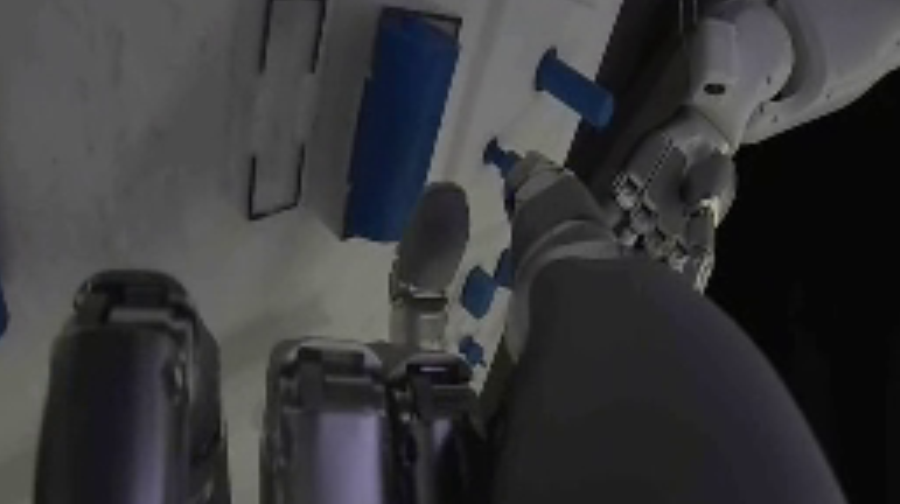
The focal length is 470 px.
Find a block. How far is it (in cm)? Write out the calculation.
Pixel: (400, 117)
Endpoints: (360, 118), (435, 134)
Apparent size = √((435 - 360)² + (134 - 118)²) = 77 px
Physical size ≈ 2.5 cm
Distance from the camera = focal length × physical size / apparent size = 470 × 2.5 / 77 = 15.3 cm
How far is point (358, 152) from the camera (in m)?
0.148
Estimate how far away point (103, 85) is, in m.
0.084
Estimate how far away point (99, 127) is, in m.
0.088
